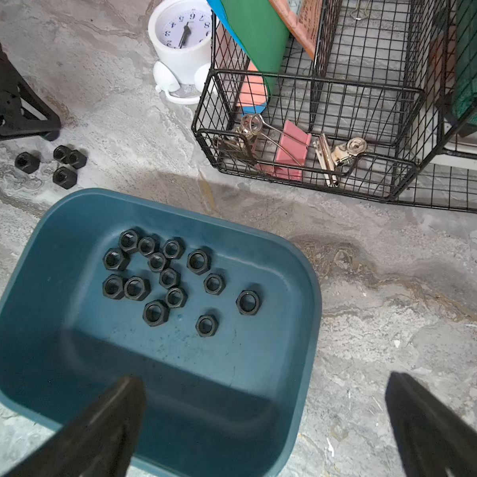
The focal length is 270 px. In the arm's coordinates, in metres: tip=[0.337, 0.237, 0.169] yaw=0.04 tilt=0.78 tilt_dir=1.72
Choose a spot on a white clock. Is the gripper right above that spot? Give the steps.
White clock: at (180, 18)
Where the gripper would land: (288, 351)
Gap right in the image: about -0.122 m
Gap up in the image: about 0.347 m
Image right, in the arm's axes = (cos(yaw), sin(yaw)) = (cos(0.04), sin(0.04)) = (0.999, 0.040)
Image up, in the arm's axes = (-sin(yaw), cos(yaw)) = (-0.040, 0.999)
Move = gap right * image right + gap up * image up = -0.122 * (0.999, 0.040) + 0.347 * (-0.040, 0.999) = (-0.136, 0.342) m
Goal = tip + move = (0.337, 0.237) + (-0.136, 0.342) = (0.201, 0.579) m
Distance to move = sqrt((-0.136)^2 + 0.342^2) = 0.368 m
Lined up (within 0.02 m)? 0.368 >= 0.02, so no
